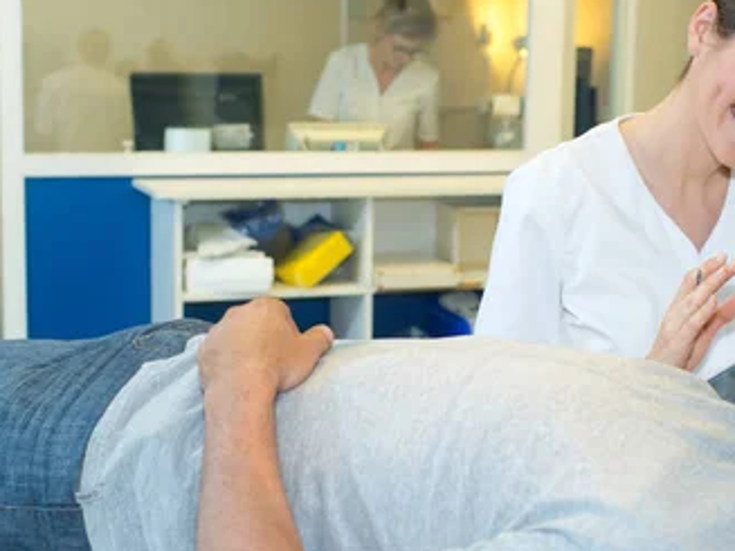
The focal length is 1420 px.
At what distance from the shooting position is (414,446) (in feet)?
4.39

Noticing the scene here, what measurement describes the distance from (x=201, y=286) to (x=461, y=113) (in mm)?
1046

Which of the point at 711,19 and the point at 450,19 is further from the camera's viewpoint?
the point at 450,19

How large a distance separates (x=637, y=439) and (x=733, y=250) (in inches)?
28.7

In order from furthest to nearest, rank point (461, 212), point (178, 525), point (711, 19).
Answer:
point (461, 212) > point (711, 19) > point (178, 525)

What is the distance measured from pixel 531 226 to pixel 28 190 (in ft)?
7.21

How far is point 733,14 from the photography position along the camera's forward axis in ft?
5.87

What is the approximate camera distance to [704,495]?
122cm

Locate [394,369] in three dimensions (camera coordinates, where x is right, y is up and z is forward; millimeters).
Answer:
(27, -95, 1439)

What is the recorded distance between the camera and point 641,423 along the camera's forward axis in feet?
4.24

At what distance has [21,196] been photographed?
3.75 m

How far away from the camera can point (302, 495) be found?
54.5 inches

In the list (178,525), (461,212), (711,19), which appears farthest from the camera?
(461,212)

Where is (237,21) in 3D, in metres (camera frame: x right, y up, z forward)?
(-0.37, 0.72, 4.10)

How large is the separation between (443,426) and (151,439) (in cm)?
30

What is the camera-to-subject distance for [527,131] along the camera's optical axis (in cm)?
424

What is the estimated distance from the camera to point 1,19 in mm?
3703

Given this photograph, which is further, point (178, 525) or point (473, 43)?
point (473, 43)

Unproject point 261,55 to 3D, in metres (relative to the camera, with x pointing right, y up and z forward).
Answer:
(-0.30, 0.63, 4.13)

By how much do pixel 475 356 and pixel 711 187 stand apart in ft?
2.15

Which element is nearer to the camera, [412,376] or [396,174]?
[412,376]

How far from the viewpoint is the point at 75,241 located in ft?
12.5

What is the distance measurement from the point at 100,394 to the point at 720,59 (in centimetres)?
88
